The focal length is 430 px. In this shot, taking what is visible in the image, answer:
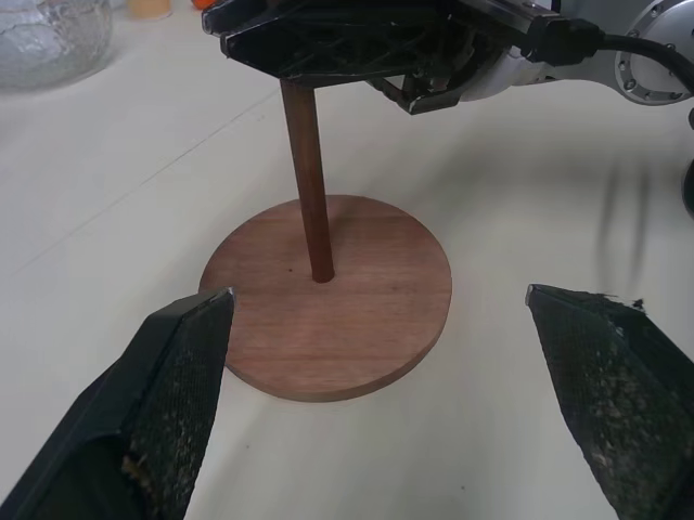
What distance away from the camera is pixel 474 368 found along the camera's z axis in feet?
0.69

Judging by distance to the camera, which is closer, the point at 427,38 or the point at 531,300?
the point at 531,300

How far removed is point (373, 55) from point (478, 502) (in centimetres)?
16.9

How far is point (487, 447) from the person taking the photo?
0.18 metres

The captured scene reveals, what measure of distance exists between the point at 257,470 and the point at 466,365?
0.11 meters

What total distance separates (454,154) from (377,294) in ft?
0.51

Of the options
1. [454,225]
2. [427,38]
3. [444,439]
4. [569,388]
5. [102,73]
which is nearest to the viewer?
[569,388]

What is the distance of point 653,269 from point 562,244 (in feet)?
0.17

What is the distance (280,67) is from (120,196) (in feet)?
0.86

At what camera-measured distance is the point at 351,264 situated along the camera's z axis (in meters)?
0.24

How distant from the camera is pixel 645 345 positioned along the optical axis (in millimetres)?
66

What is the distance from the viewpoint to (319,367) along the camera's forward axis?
8.03 inches

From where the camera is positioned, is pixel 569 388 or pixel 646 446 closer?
pixel 646 446

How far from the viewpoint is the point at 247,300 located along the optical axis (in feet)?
0.76

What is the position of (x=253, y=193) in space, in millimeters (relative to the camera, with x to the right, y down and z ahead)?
(-69, -50, 315)

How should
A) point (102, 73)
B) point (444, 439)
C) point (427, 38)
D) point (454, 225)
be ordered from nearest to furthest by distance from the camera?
1. point (427, 38)
2. point (444, 439)
3. point (454, 225)
4. point (102, 73)

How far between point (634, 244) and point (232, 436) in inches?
9.99

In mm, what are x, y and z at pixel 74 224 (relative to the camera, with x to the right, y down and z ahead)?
(-198, -27, 308)

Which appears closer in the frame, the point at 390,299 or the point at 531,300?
the point at 531,300

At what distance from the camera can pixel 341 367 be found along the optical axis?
20.3 cm

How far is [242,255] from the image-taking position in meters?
0.25

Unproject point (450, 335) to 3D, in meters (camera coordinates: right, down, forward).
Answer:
(0.054, 0.038, 0.224)

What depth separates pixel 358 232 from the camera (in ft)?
0.85
